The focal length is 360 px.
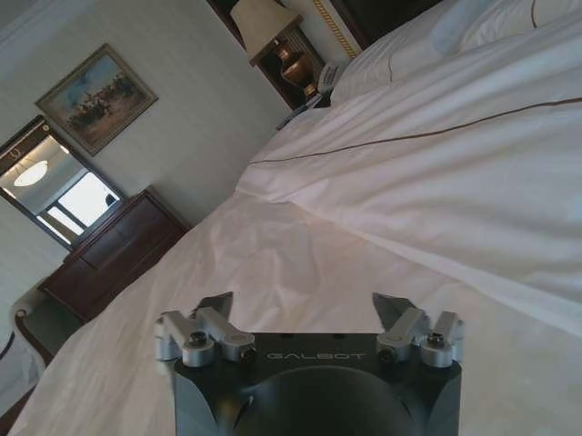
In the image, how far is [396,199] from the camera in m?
0.454

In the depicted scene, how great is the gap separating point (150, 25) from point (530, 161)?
3.545 metres

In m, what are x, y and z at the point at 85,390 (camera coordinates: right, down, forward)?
(-0.508, 0.429, 0.892)

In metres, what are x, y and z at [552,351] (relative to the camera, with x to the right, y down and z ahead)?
(0.203, 0.100, 0.271)

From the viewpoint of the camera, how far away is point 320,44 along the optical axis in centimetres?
229.4

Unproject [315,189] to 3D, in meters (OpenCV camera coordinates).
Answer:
(0.055, -0.061, 0.703)

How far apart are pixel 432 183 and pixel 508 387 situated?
21.9cm

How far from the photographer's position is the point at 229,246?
0.952 metres

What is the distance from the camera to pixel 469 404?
0.286 m

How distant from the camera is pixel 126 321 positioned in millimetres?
1121

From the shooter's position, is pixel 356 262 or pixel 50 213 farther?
pixel 50 213

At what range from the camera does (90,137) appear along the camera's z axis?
311.2 centimetres

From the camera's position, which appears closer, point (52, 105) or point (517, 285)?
point (517, 285)

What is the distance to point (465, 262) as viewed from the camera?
12.93 inches

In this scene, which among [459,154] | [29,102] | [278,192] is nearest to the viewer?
[459,154]

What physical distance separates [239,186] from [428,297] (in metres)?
1.242

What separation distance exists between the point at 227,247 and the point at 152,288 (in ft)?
1.481

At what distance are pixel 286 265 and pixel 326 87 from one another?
1605mm

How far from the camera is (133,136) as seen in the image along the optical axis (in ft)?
10.554

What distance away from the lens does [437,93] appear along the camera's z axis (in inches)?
20.73

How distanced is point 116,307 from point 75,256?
5.885ft

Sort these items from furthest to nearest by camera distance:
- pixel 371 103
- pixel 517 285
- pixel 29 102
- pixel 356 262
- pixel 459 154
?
1. pixel 29 102
2. pixel 371 103
3. pixel 356 262
4. pixel 459 154
5. pixel 517 285

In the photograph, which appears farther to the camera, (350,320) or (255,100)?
(255,100)
